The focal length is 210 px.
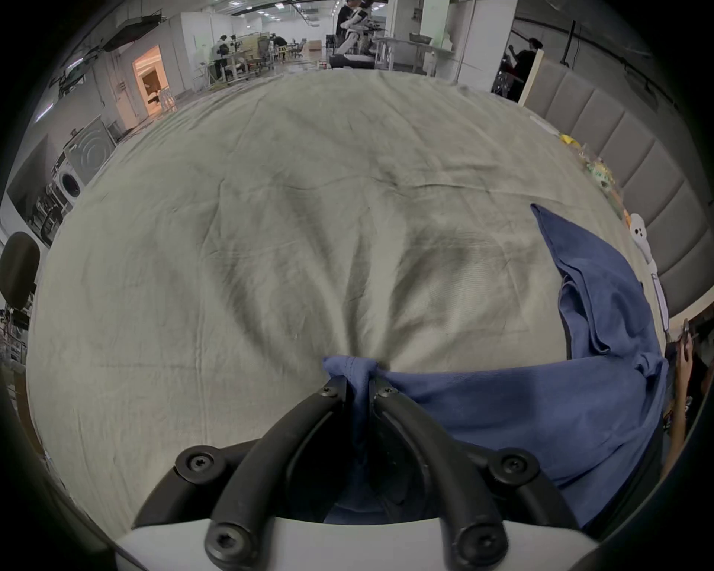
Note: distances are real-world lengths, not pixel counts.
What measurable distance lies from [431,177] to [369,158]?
0.06 m

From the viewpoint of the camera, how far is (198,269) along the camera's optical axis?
11.0cm

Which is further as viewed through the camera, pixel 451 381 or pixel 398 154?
pixel 398 154

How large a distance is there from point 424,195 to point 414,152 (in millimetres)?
67

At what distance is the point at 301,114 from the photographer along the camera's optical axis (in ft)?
0.70

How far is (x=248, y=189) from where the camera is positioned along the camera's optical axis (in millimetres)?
141

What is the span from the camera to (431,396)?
9.8cm

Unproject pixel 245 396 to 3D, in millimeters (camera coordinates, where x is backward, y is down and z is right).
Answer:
(-88, 55, -57)

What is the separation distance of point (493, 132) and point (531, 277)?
300mm

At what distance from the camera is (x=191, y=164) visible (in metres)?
0.16

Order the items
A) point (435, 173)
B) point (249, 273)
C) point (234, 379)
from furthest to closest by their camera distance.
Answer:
1. point (435, 173)
2. point (249, 273)
3. point (234, 379)

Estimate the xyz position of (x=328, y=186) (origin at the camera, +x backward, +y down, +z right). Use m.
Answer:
(-0.143, -0.073, -0.021)

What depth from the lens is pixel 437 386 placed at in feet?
0.32

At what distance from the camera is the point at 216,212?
0.13 meters

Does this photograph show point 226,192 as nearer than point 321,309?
No

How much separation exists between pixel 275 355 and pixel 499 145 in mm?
366

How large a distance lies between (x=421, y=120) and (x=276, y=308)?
292 mm

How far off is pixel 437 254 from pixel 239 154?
0.21m

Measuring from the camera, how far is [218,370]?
9.1 centimetres

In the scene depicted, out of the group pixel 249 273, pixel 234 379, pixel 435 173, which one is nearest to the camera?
pixel 234 379

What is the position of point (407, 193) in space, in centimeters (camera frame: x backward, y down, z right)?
(-14.4, -6.8, 3.7)

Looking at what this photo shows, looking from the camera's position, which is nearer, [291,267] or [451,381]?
[451,381]

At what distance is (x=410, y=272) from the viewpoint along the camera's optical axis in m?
0.12
